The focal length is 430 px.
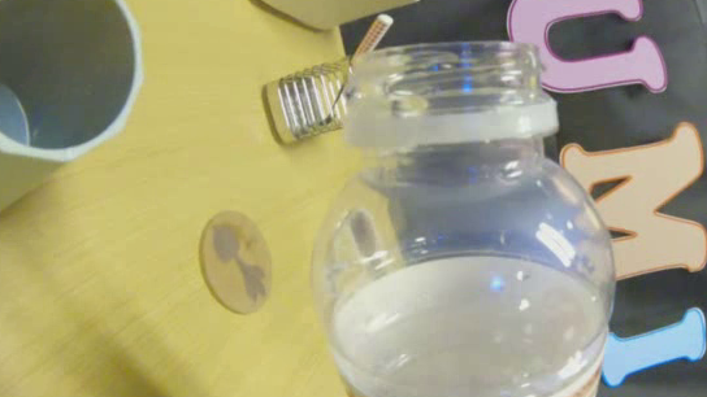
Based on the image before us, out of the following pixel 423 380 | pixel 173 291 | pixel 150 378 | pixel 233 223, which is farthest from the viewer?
pixel 233 223

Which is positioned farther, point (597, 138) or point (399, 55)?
point (597, 138)

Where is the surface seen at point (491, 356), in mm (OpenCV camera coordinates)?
(24, 34, 71)

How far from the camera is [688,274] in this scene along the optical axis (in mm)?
682

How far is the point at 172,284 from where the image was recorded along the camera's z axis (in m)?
0.26

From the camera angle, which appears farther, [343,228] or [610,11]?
[610,11]

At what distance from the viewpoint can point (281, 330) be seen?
34.7 centimetres

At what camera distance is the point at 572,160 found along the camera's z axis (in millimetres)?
722

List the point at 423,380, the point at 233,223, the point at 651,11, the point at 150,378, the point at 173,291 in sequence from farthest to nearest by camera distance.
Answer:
the point at 651,11 > the point at 233,223 > the point at 173,291 > the point at 150,378 > the point at 423,380

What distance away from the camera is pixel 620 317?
0.74 meters

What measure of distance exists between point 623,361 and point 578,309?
952 millimetres

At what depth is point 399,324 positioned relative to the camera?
0.08 m

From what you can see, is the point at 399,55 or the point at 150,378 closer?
the point at 399,55

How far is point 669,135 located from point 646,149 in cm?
6.5

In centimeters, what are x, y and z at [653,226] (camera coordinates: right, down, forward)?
(58.7, 5.5, 69.2)

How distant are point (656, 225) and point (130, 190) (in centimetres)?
86.5

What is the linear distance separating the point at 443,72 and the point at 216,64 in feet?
1.15

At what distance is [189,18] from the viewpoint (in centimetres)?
33.0

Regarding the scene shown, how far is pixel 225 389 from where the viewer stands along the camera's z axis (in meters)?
0.26

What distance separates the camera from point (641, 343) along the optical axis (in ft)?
2.40

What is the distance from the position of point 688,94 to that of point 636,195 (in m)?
0.27

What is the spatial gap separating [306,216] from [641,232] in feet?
2.17

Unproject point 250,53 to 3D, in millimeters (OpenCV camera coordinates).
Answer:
(-122, -177, 430)
